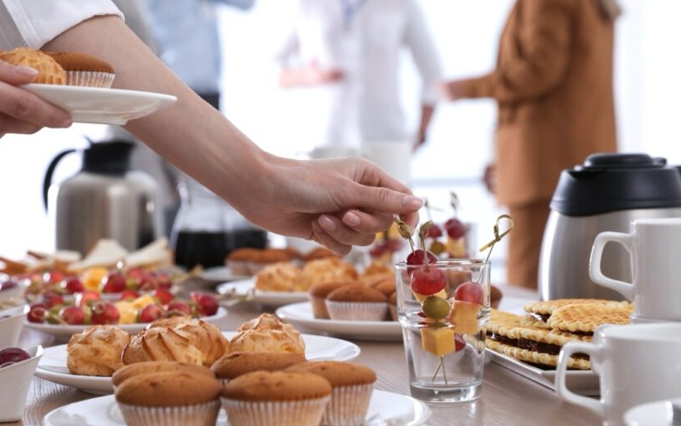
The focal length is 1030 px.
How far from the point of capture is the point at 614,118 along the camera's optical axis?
3.92 meters

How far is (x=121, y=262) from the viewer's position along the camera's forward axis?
6.63 ft

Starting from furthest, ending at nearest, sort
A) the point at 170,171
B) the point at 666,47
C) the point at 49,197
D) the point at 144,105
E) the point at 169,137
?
the point at 666,47 > the point at 170,171 > the point at 49,197 > the point at 169,137 > the point at 144,105

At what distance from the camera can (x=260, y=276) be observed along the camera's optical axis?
1736 mm

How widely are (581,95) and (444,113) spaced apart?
306 centimetres

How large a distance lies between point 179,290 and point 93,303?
41cm

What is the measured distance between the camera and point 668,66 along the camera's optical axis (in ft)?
22.2

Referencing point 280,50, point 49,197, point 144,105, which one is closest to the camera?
point 144,105

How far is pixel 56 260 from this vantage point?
214cm

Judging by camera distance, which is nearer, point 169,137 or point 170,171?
point 169,137

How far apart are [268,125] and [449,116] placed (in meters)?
1.34

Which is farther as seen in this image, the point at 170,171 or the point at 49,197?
the point at 170,171

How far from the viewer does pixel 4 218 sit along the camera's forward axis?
5.64 metres

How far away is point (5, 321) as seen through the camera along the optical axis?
1.17m

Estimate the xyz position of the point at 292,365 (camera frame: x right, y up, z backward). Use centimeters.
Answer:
(-4, -11, -76)

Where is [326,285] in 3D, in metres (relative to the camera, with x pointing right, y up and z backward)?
(-0.02, -0.10, -1.39)

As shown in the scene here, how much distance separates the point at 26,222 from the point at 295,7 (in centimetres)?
209

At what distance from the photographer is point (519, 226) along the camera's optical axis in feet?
13.0

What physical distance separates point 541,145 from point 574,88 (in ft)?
0.79

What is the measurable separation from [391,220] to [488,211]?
19.1 ft

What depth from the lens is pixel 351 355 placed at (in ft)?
3.52

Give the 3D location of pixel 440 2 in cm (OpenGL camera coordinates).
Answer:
(66, 139, -679)

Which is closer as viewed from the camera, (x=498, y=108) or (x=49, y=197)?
(x=49, y=197)
